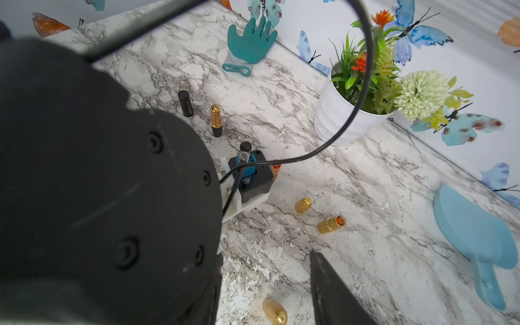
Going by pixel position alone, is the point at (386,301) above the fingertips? No.
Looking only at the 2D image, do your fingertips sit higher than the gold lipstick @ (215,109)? No.
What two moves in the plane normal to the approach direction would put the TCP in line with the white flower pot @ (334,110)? Right 122 millimetres, up 23 millimetres.
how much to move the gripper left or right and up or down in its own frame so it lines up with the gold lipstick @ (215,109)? Left 78 millimetres, up 25 millimetres.
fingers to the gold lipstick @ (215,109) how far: 257 millimetres.
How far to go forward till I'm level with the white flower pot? 250 millimetres.
